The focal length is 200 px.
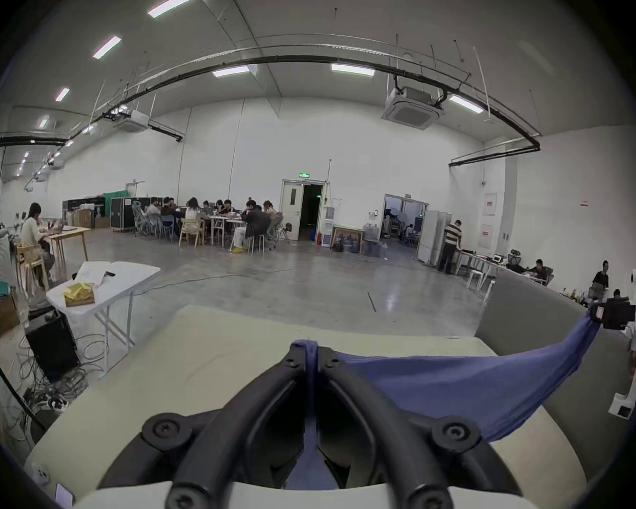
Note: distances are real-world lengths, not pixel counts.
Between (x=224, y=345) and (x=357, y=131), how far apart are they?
291.16 inches

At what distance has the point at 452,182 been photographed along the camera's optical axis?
6.387m

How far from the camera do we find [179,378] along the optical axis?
550 millimetres

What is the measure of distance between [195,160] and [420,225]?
9.178 meters

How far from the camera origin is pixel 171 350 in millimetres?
675

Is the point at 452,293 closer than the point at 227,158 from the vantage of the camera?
Yes

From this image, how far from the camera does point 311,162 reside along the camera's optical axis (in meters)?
6.512

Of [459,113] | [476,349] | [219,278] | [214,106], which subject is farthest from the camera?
[214,106]

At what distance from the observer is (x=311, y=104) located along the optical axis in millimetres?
6013

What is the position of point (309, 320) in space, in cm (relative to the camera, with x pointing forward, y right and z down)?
(205.0, -8.4, 69.6)

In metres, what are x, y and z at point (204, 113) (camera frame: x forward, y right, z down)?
(6.056, -4.514, -5.747)

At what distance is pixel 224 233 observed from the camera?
16.434 feet

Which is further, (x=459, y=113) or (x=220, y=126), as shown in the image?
(x=220, y=126)

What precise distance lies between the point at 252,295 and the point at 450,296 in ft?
11.892

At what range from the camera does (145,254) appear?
3.361 m

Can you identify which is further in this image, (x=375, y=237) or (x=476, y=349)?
(x=375, y=237)

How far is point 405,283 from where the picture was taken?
3.929m

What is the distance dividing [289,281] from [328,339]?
223.9cm

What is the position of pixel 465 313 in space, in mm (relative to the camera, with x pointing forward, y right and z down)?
(2697, 2440, 938)

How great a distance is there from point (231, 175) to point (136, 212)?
3.586 m

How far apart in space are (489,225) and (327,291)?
7.180 m

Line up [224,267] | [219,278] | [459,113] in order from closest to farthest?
[219,278], [224,267], [459,113]

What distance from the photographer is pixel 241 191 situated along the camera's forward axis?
672.8 cm
